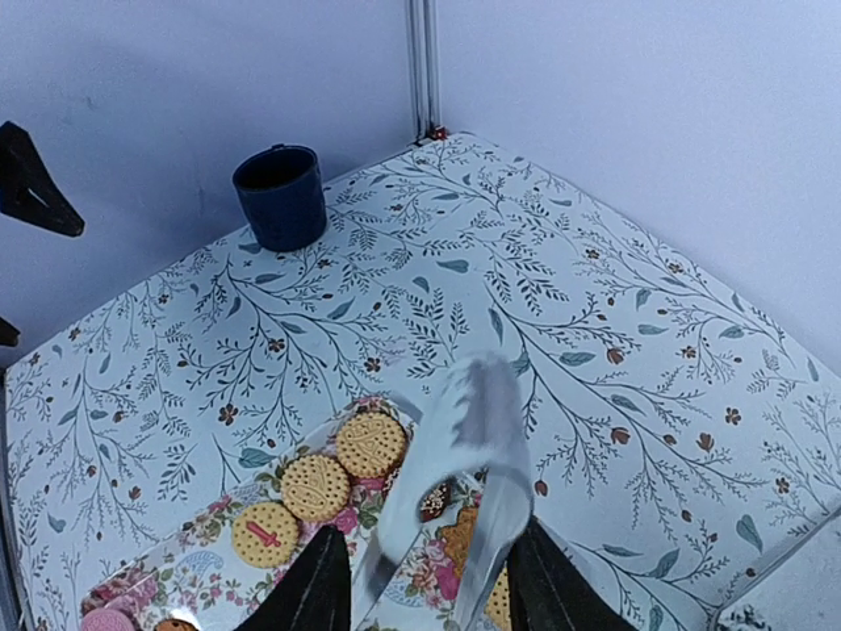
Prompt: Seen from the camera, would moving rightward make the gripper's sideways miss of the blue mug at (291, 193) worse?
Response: yes

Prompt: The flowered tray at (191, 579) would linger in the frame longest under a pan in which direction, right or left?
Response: left

